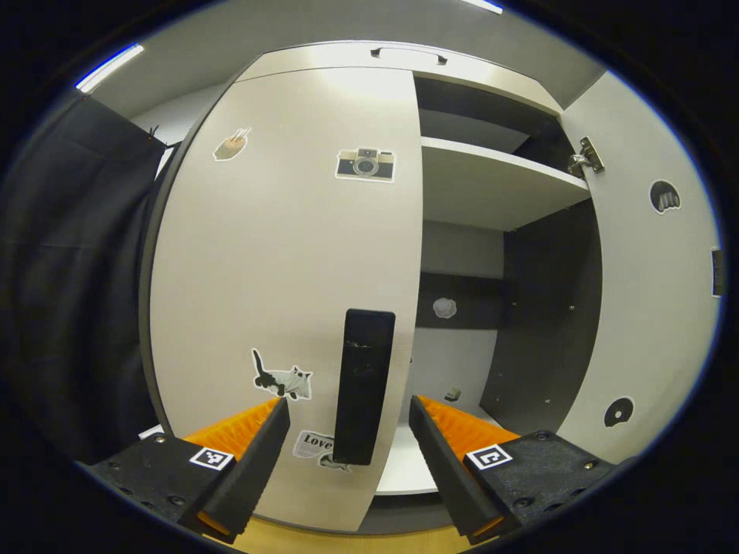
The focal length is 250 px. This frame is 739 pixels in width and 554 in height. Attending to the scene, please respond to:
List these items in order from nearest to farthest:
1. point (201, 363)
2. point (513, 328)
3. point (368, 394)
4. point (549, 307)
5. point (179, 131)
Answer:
point (368, 394) → point (201, 363) → point (549, 307) → point (513, 328) → point (179, 131)

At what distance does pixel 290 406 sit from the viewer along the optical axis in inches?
6.76

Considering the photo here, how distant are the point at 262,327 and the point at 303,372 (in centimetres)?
5.1

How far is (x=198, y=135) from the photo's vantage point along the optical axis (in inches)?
7.32

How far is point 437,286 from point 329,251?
0.345 metres

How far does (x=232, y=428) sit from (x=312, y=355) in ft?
0.302

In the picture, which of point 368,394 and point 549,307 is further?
point 549,307

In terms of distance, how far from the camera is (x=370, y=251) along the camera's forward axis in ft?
0.589

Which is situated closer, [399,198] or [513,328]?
[399,198]

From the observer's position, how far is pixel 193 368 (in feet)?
0.560

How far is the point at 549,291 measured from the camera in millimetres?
309

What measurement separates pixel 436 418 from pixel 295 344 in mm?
116

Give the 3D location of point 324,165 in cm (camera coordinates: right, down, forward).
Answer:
(-3.6, -10.7, 18.4)

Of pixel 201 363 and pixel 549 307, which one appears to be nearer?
pixel 201 363

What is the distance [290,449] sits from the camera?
0.170 meters

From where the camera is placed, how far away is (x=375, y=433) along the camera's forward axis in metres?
0.142

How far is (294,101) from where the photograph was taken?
0.190 metres

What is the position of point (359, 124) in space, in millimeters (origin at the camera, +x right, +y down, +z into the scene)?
(-6, -161, 188)

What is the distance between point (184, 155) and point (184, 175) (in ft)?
0.116

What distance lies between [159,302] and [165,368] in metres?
0.079

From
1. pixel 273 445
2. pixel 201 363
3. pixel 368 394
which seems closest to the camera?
pixel 273 445

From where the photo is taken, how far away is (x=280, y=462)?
169 millimetres

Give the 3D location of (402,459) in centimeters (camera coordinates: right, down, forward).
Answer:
(5.8, 31.8, 27.7)
